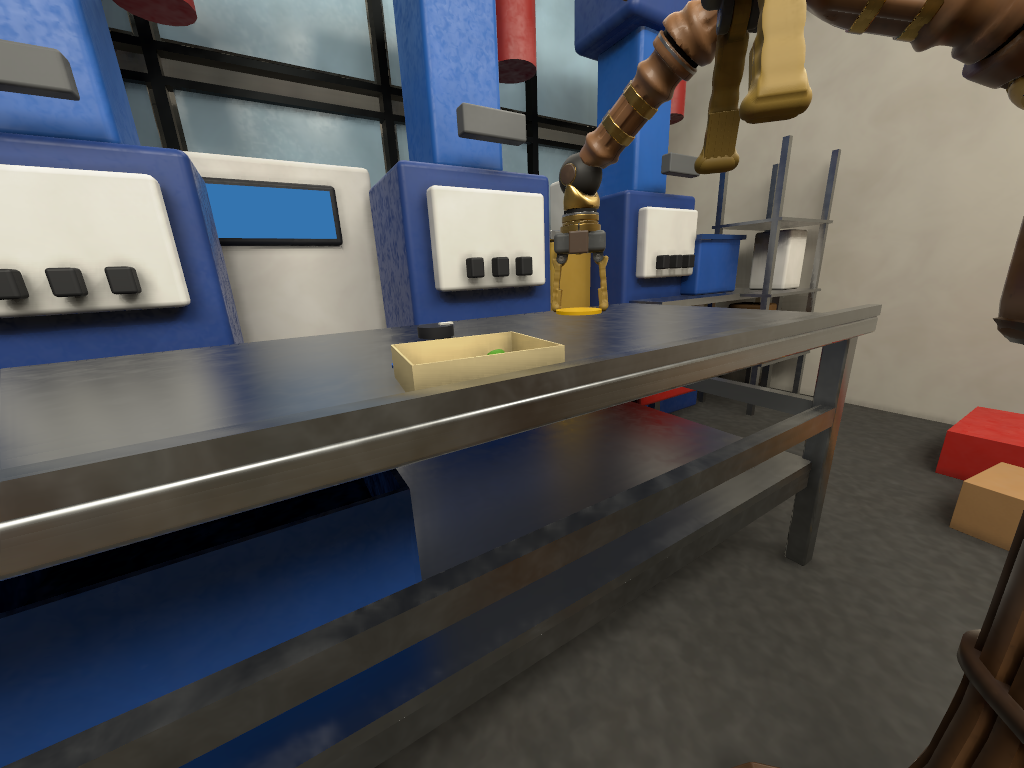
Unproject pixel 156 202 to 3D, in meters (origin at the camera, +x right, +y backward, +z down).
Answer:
(-1.100, -1.183, -0.562)

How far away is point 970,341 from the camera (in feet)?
7.335

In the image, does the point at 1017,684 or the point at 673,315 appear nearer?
the point at 1017,684

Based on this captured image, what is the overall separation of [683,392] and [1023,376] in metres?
1.914

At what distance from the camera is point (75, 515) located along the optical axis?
0.299m

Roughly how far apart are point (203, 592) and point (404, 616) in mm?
311

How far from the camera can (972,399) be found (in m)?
2.269

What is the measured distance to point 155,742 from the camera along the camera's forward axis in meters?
0.389

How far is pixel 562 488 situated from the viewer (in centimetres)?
113.9

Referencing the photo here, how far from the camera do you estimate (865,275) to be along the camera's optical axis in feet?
8.459

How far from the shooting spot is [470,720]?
90.2 centimetres

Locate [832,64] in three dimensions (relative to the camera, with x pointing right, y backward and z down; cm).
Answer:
(212.3, -253.2, -211.6)

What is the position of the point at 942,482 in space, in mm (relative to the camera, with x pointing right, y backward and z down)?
(1987, -1764, 455)

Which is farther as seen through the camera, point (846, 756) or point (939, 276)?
point (939, 276)

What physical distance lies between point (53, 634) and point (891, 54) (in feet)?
13.439

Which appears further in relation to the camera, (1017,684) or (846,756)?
(846,756)

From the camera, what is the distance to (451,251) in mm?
1542

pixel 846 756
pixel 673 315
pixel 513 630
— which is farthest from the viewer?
pixel 673 315

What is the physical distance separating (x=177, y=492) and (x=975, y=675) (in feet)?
2.679

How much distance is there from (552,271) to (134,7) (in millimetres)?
2011

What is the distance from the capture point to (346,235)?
1.909m

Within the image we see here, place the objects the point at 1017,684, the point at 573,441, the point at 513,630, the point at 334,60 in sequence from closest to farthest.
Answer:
the point at 1017,684
the point at 513,630
the point at 573,441
the point at 334,60

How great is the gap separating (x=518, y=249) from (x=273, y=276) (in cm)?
115.2
